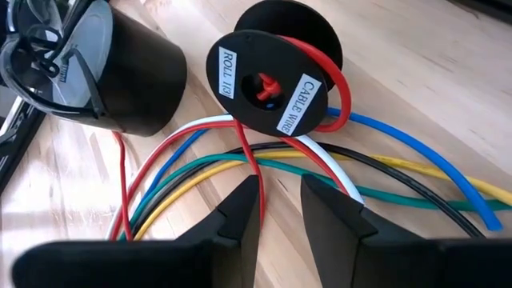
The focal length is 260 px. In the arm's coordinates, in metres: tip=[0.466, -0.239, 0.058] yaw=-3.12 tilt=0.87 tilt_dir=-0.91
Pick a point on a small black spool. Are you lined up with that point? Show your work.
Small black spool: pixel (254, 51)
Spot straight below the gripper: (327, 196)
Gap right in the picture ≈ -0.003 m
Gap up in the picture ≈ 0.058 m
Picture right, in the arm's axes = (cos(yaw), sin(yaw)) = (cos(-3.12), sin(-3.12)) = (-1.000, -0.022)
Picture up, in the arm's axes = (-sin(yaw), cos(yaw)) = (0.022, -1.000)
Move = gap right × picture right + gap up × picture up = -0.003 × (-1.000, -0.022) + 0.058 × (0.022, -1.000) = (0.004, -0.058) m
Target = tip + move = (0.466, -0.239) + (0.004, -0.058) = (0.470, -0.297) m
Length of the move = √(0.004² + (-0.058)²) = 0.058 m
Lined up (within 0.02 m)? 0.058 ≥ 0.02, so no
